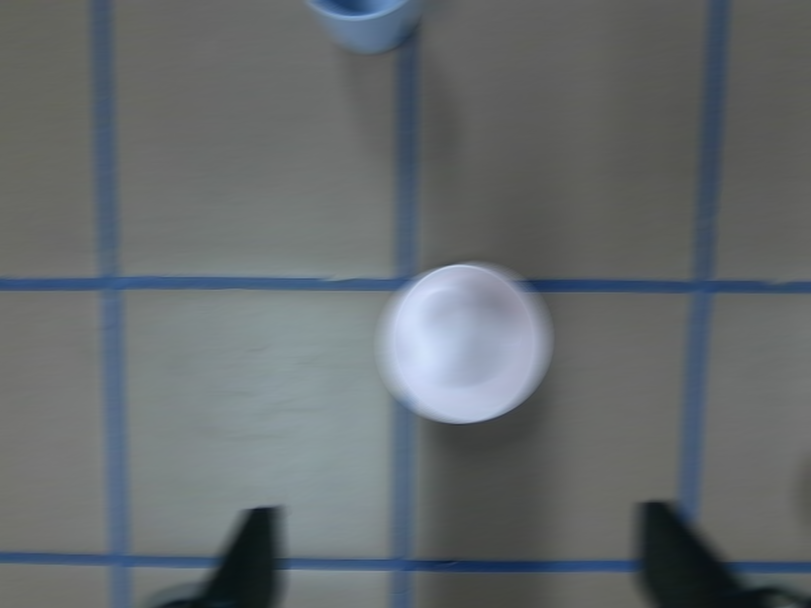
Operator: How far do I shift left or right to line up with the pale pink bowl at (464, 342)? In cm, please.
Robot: Estimate: 3 centimeters right.
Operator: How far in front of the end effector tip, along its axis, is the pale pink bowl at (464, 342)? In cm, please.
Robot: 32 centimeters forward.
